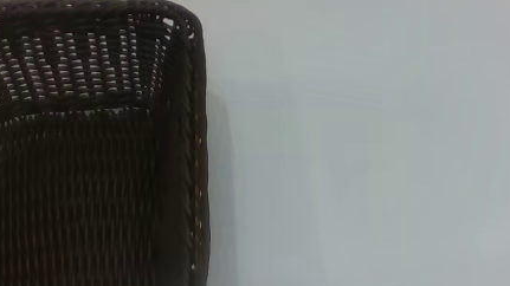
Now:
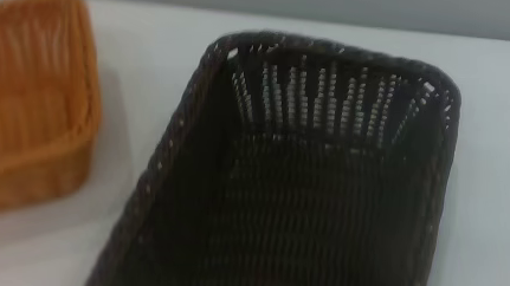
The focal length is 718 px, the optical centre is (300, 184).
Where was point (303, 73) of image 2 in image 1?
[36, 40]
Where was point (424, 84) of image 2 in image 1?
[162, 21]
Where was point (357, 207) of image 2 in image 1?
[133, 158]
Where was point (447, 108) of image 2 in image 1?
[191, 36]
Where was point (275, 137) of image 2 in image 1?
[28, 117]
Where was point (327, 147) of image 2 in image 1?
[87, 113]
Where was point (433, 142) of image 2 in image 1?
[184, 68]
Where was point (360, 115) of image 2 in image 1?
[110, 70]
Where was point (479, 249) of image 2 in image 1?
[260, 165]
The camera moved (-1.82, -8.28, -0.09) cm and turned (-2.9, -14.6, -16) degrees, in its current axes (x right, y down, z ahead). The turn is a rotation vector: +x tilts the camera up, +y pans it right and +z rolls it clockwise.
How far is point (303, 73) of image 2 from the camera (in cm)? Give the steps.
In image 1: (36, 40)
Lens distortion: small
With the camera's turn undone = (36, 40) rotated by (2.9, 14.6, 16) degrees = (277, -30)
Parallax in y = -30 - 73 = -103 px
Pixels from centre = -30 - 184 = -214 px
Depth = (focal length * move down - pixels from centre * move ahead) / parallax = (718 * (-8.28) - (-214) * (-0.09)) / (-103) = (-5945.04 - 19.26) / (-103) = -5964.3 / (-103) = 57.9 cm
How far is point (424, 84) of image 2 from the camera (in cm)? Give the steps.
In image 1: (162, 21)
Lens distortion: small
With the camera's turn undone = (162, 21) rotated by (2.9, 14.6, 16) degrees = (399, -22)
Parallax in y = -22 - 84 = -106 px
Pixels from centre = -22 - 184 = -206 px
Depth = (focal length * move down - pixels from centre * move ahead) / parallax = (718 * (-8.28) - (-206) * (-0.09)) / (-106) = (-5945.04 - 18.54) / (-106) = -5963.58 / (-106) = 56.3 cm
